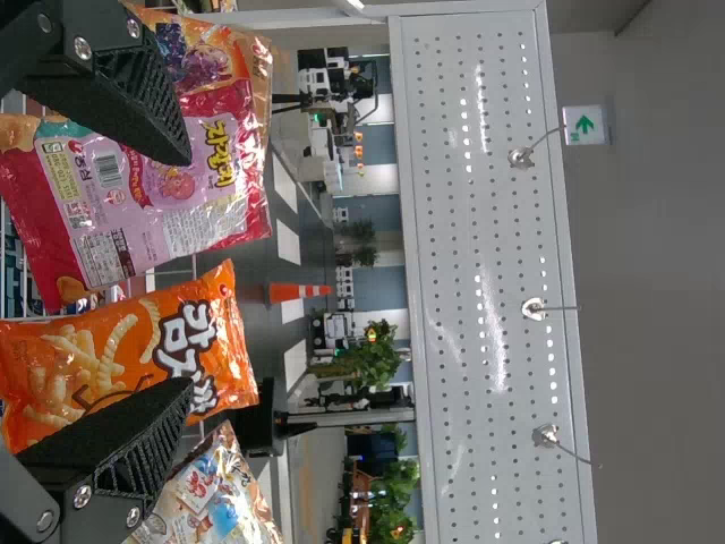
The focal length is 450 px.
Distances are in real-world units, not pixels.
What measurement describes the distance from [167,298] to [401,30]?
397 millimetres

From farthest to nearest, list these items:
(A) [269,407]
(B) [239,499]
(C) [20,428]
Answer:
(A) [269,407], (B) [239,499], (C) [20,428]

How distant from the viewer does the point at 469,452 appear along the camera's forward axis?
492 mm

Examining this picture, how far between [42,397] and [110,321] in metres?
0.074

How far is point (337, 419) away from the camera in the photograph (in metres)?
3.716

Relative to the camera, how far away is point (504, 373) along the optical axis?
1.630 feet

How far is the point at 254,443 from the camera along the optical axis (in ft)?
10.924

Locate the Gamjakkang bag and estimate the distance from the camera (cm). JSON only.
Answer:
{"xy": [137, 357], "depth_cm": 39.6}

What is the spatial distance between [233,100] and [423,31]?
0.772ft

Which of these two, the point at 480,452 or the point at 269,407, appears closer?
the point at 480,452

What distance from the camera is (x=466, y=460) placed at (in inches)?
19.26

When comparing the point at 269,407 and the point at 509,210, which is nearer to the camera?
the point at 509,210

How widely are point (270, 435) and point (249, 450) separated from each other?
191 mm

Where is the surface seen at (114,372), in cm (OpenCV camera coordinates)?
(-21.7, 8.9, 38.1)

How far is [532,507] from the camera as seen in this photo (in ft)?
1.585

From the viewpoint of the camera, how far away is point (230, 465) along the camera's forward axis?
0.480 m

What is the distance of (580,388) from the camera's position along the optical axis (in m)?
0.496

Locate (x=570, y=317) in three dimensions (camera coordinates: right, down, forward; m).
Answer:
(0.228, 0.055, 0.499)
